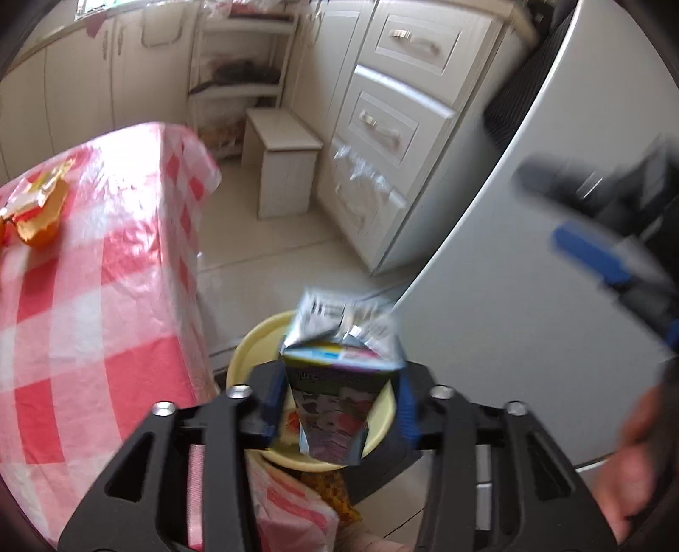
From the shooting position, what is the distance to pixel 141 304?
0.435 ft

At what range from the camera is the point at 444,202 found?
582mm

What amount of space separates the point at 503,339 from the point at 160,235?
383mm

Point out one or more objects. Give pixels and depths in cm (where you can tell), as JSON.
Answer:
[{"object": "yellow bin", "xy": [250, 344], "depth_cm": 32.6}, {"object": "blurred carton", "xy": [335, 381]}]

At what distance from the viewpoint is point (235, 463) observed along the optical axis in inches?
1.87

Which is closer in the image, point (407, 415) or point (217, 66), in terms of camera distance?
point (407, 415)

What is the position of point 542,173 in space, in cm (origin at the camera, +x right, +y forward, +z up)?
(20.1, 18.3, 10.1)

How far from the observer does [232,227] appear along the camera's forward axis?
77.5 centimetres

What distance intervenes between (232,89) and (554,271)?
1071 mm

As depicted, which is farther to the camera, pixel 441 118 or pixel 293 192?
pixel 293 192

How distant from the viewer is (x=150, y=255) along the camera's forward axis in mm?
156

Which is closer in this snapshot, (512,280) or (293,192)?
(512,280)

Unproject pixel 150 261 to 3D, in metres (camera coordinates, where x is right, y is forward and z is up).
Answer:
(-0.135, 0.154, 0.010)

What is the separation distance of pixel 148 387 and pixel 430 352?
38.7 centimetres

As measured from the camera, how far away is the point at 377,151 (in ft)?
1.82

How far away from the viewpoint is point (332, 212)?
0.79 metres

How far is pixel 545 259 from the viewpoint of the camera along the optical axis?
8.21 inches

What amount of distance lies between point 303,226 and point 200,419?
825 millimetres
